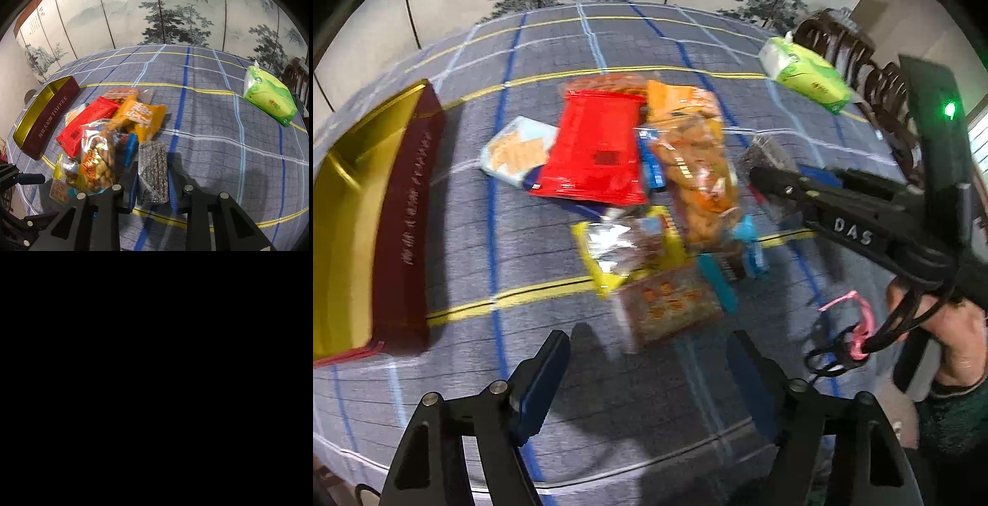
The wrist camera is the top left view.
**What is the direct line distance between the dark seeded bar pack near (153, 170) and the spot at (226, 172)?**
9.2 cm.

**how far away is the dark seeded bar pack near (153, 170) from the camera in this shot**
10.3 cm.

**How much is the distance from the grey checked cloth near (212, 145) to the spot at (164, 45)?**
47.9 cm.

